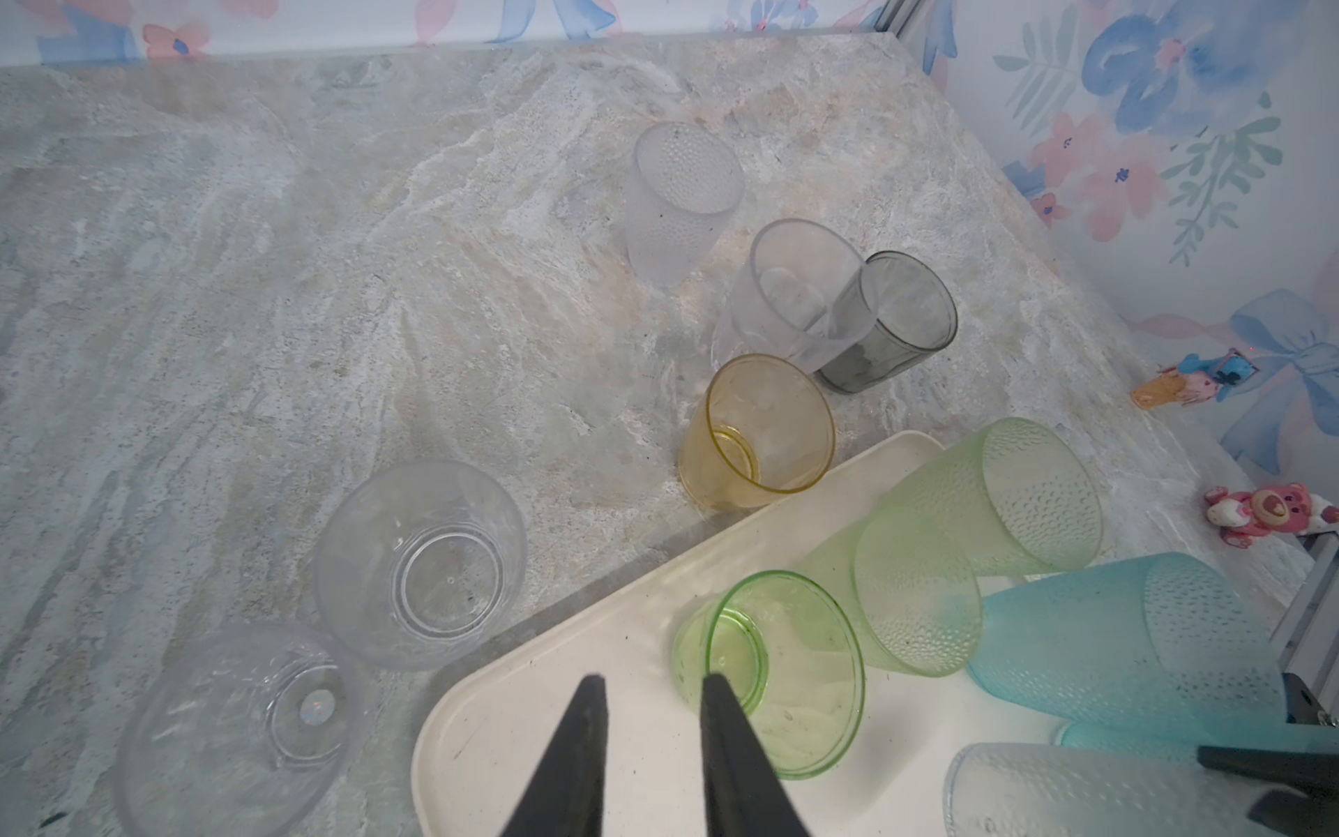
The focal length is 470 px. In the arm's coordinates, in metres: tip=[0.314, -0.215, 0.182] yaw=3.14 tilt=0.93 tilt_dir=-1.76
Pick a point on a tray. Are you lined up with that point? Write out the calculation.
Tray: at (490, 725)
Spot straight below the gripper: (575, 680)
Gap right in the image ≈ -0.039 m
Gap up in the image ≈ -0.018 m
Image right, in the arm's axes = (cos(yaw), sin(yaw)) = (cos(3.14), sin(3.14)) = (-1.000, 0.002)
Image up, in the arm's axes = (-sin(yaw), cos(yaw)) = (-0.002, -1.000)
Move = gap right · image right + gap up · image up = -0.039 · (-1.000, 0.002) + (-0.018) · (-0.002, -1.000) = (0.039, 0.018) m
Target = tip + move = (0.314, -0.215) + (0.039, 0.018) = (0.353, -0.197) m
Length of the move = √(0.039² + 0.018²) = 0.043 m
Lined up (within 0.02 m)? 0.043 ≥ 0.02, so no
